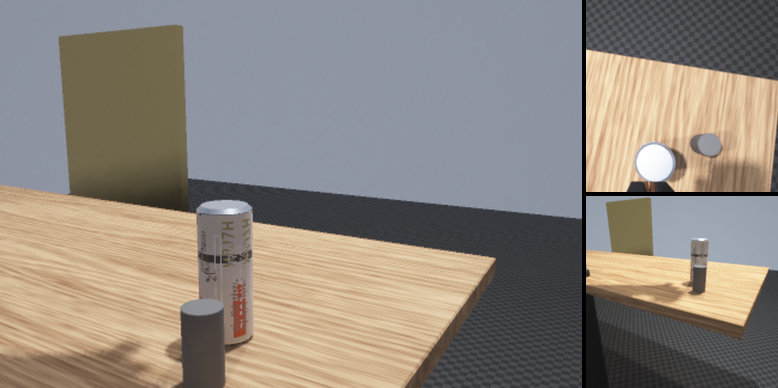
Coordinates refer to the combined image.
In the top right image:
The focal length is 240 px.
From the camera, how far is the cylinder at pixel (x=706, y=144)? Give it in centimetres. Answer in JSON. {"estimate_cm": 38.4}
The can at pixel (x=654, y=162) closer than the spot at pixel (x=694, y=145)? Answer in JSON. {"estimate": true}
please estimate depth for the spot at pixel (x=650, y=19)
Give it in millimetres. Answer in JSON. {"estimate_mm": 1271}
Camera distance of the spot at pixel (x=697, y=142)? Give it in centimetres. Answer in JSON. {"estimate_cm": 38.8}
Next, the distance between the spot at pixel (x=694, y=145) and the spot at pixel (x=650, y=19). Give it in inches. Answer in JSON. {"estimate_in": 39.6}
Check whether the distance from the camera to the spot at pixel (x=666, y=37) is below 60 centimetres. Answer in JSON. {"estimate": false}
